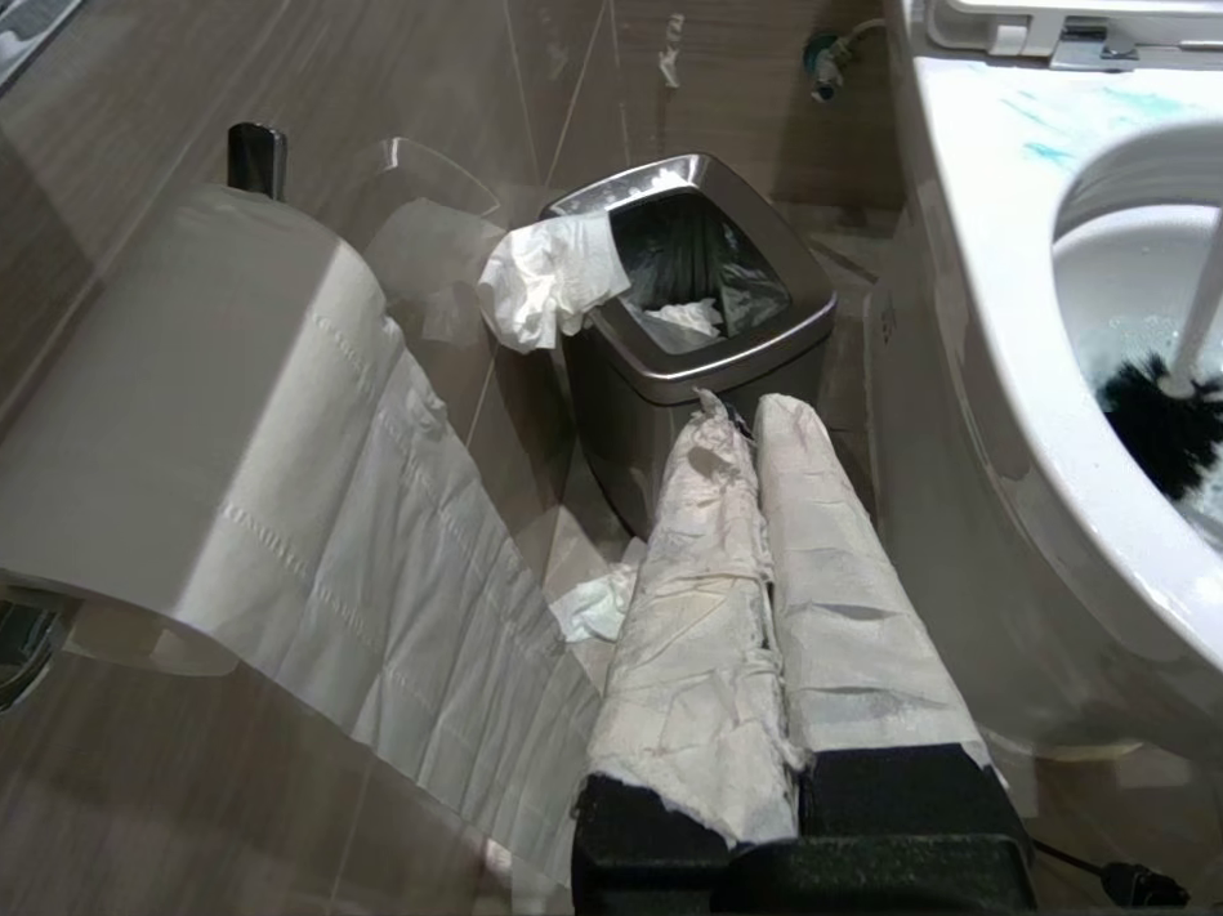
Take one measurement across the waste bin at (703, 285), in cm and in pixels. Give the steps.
Actual size: about 22.2 cm
Endpoints: (571, 393), (783, 221)
Size in pixels = sqrt((783 - 571)^2 + (393 - 221)^2) = 273 px
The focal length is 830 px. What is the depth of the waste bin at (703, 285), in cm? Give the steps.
Depth = focal length * actual size / size in pixels = 830 * 22.2 / 273 = 67.5 cm
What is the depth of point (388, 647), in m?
0.249
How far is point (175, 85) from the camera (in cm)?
26.4
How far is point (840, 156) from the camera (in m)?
1.031
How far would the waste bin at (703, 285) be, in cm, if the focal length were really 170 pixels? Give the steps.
Depth = focal length * actual size / size in pixels = 170 * 22.2 / 273 = 13.8 cm
